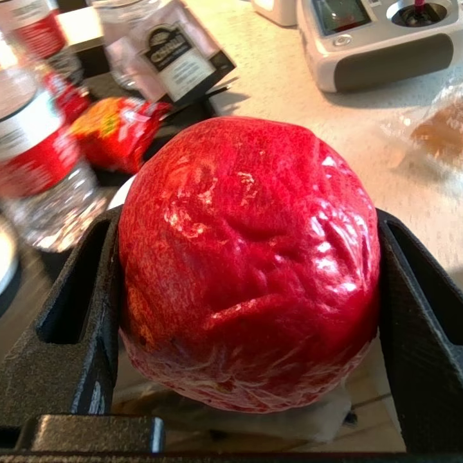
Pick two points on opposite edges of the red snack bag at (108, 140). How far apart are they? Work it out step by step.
Actual size ≈ 6.8 cm
Endpoints: (96, 165), (130, 97)
Size in the image = √((130 − 96)² + (165 − 97)²) = 76 px
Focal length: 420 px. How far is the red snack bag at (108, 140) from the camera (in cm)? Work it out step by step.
Depth = focal length × actual size ÷ size in the image = 420 × 6.8 ÷ 76 = 37.6 cm
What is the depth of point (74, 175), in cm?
30.8
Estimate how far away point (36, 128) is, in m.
0.27
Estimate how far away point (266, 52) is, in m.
0.48
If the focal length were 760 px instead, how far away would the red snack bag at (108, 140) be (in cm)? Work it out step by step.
Depth = focal length × actual size ÷ size in the image = 760 × 6.8 ÷ 76 = 68.0 cm
